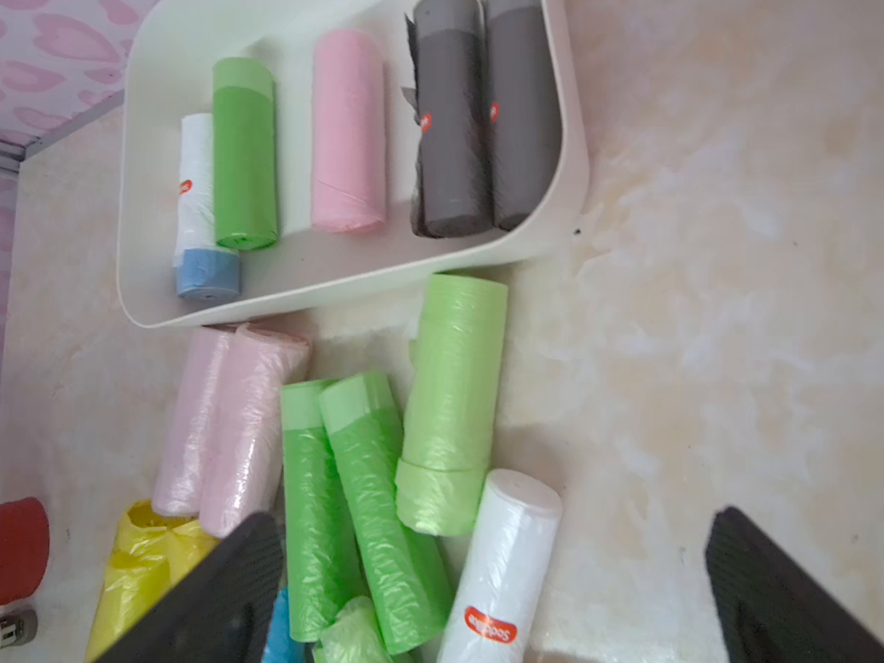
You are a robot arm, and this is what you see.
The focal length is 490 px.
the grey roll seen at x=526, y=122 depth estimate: 275 millimetres
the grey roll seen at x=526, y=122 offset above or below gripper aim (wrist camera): Up 30 millimetres
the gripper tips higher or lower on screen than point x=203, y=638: Higher
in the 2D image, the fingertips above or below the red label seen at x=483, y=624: Above
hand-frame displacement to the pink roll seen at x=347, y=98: Left 97 millimetres / up 32 millimetres / forward 285 millimetres
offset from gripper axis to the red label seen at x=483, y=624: Left 1 millimetre; down 181 millimetres
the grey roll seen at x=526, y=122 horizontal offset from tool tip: Right 22 millimetres
